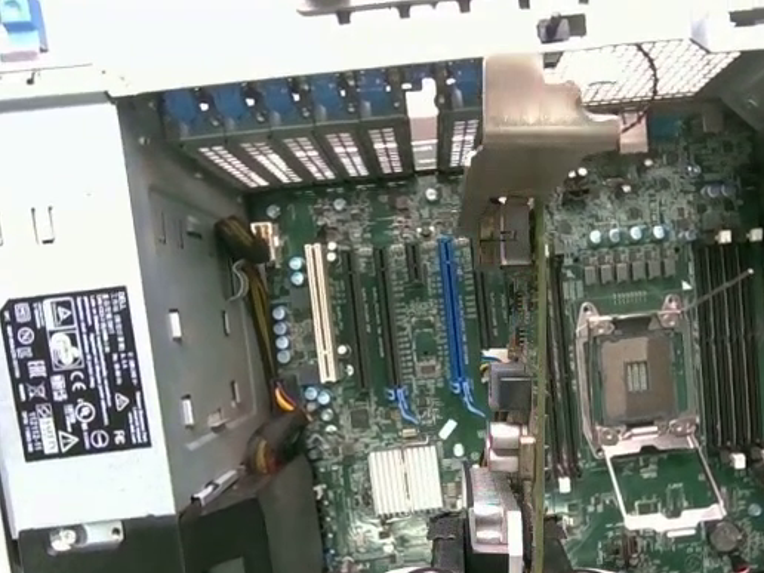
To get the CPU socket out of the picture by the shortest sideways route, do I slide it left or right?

right

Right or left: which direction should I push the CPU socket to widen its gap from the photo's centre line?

right

